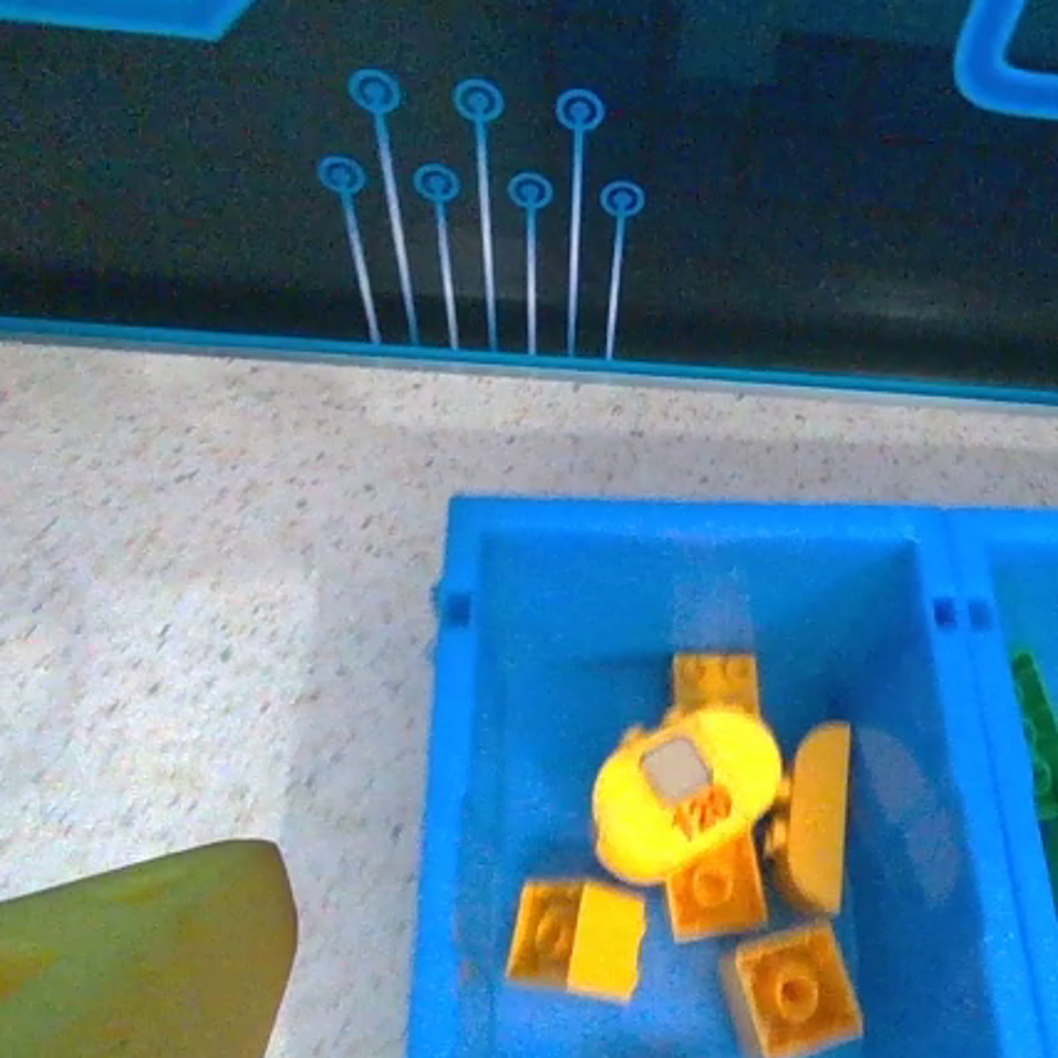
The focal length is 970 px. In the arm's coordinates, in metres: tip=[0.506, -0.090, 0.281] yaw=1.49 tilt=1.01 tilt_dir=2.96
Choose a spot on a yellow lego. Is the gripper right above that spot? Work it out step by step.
Yellow lego: pixel (581, 927)
Where the gripper would land: (571, 1040)
Offset right in the picture ≈ -0.001 m
Offset up in the picture ≈ 0.031 m
Picture right, in the arm's axes = (cos(yaw), sin(yaw)) = (cos(1.49), sin(1.49)) = (0.081, 0.997)
Picture up, in the arm's axes = (-sin(yaw), cos(yaw)) = (-0.997, 0.081)
Move = offset right × picture right + offset up × picture up = -0.001 × (0.081, 0.997) + 0.031 × (-0.997, 0.081) = (-0.031, 0.002) m
Target = tip + move = (0.506, -0.090) + (-0.031, 0.002) = (0.475, -0.088) m
Distance to move = √((-0.031)² + 0.002²) = 0.031 m
Lined up (within 0.02 m)? 0.031 ≥ 0.02, so no
